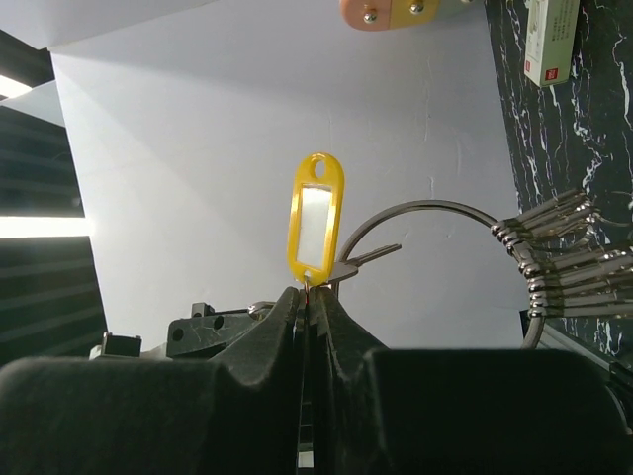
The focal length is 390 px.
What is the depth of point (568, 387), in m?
0.03
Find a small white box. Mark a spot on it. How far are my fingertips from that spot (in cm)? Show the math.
Where the fingertips would meet: pixel (296, 285), depth ≈ 14.9 cm
Small white box: pixel (552, 19), depth ≈ 41.0 cm
Ahead = object depth - fingertip depth = 41.0 - 14.9 = 26.1 cm
Right of the fingertips ≈ 25.9 cm
Down from the fingertips ≈ -25.3 cm
Straight-line distance = √(ahead² + right² + down²) = √(26.1² + 25.9² + (-25.3)²) = 44.6 cm
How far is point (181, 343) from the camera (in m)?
0.23
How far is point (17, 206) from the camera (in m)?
2.12
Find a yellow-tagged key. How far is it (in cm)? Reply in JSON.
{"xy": [317, 244], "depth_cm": 14.8}
